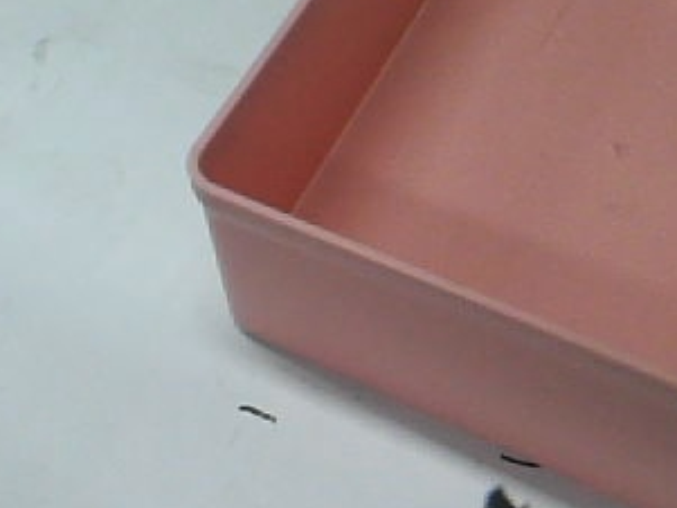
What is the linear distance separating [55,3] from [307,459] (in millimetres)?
269

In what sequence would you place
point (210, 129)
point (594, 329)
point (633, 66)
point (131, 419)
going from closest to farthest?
point (210, 129)
point (131, 419)
point (594, 329)
point (633, 66)

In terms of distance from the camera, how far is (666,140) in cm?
50.3

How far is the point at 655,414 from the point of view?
1.124 ft

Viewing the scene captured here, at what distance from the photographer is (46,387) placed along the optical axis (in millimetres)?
423

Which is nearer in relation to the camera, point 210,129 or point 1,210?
point 210,129

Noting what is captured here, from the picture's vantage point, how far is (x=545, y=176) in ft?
1.603

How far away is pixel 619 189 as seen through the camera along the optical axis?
487 mm

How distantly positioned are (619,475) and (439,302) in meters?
0.097

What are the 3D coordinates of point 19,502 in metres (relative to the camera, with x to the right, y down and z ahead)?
(-0.118, 0.092, 0.396)

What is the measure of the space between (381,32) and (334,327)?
0.159 metres

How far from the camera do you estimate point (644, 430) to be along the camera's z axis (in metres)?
0.355

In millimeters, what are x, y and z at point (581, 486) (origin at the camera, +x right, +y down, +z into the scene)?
(86, 84, 411)

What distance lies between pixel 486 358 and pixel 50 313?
0.599 feet

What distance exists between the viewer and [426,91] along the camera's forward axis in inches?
20.16

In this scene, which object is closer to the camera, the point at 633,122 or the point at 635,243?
the point at 635,243

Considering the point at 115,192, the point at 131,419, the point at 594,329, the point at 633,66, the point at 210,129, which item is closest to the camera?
the point at 210,129

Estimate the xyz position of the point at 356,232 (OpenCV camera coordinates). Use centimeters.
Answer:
(0.7, -0.9, 46.8)

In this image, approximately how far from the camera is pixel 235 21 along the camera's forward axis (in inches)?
21.12

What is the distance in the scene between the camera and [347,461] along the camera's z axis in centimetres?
41.3

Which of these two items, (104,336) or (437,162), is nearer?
(104,336)

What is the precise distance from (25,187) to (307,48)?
14.5 cm

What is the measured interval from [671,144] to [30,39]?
0.966 ft
